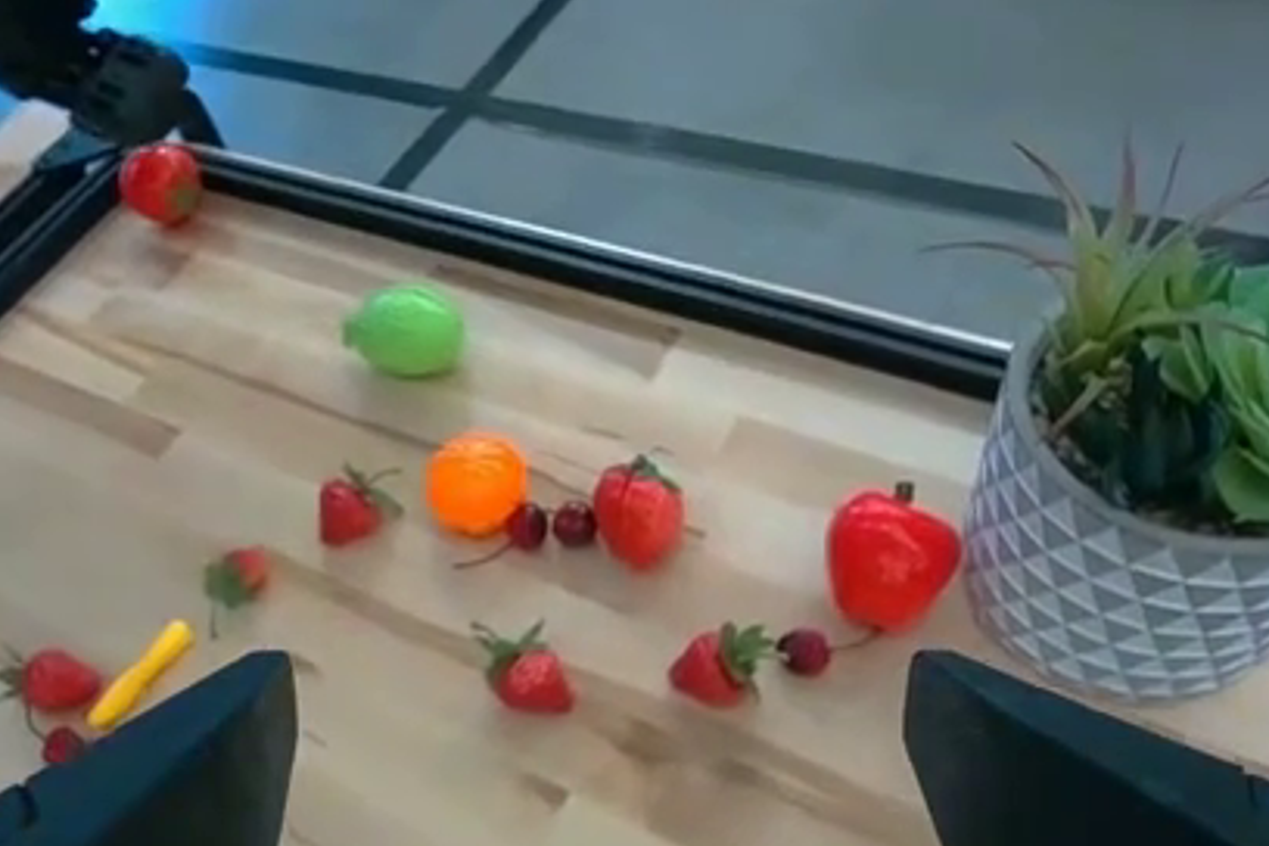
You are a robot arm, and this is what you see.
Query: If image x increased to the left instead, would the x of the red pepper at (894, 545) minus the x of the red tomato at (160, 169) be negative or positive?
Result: negative
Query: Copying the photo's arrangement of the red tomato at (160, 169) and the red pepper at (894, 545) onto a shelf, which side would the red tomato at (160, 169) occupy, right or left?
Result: left
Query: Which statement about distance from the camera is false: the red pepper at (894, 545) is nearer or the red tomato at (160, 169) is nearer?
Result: the red tomato is nearer
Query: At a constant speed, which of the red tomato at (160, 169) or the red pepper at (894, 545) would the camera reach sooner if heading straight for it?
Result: the red pepper
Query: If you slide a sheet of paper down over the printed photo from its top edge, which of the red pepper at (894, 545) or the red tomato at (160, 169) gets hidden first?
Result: the red tomato
